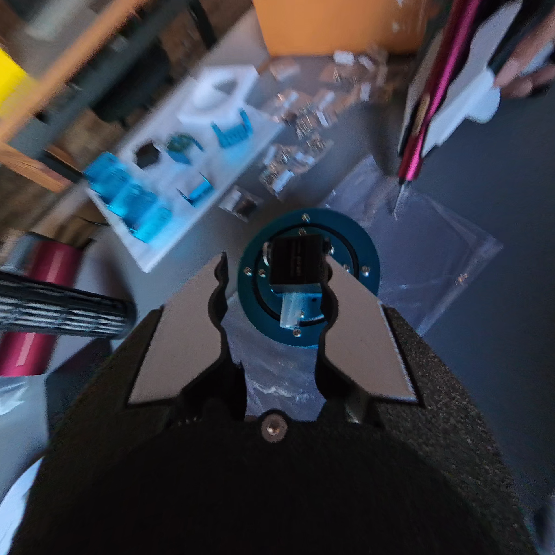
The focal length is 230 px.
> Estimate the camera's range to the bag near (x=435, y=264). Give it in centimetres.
Approximately 23.2 centimetres.
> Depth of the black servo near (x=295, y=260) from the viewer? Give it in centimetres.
The depth is 17.2 centimetres.
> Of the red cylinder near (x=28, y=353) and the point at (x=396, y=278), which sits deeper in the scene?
It's the red cylinder near (x=28, y=353).
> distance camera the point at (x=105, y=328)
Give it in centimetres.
Its depth is about 30.1 centimetres.
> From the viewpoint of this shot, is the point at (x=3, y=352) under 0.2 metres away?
No.
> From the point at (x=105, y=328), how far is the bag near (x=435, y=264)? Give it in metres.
Just about 0.393 metres.
